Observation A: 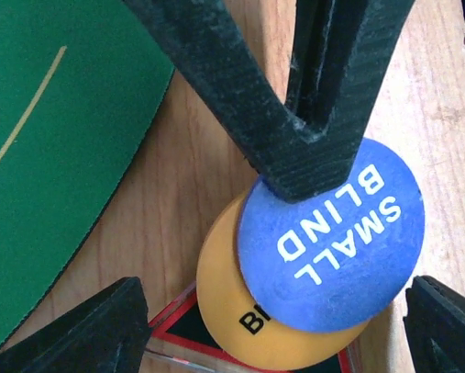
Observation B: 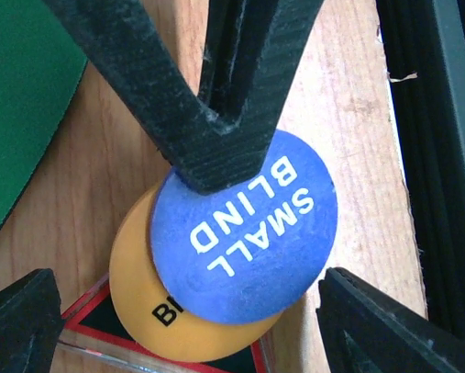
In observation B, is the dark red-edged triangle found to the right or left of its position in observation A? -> left
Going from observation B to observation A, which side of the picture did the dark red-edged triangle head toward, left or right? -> right
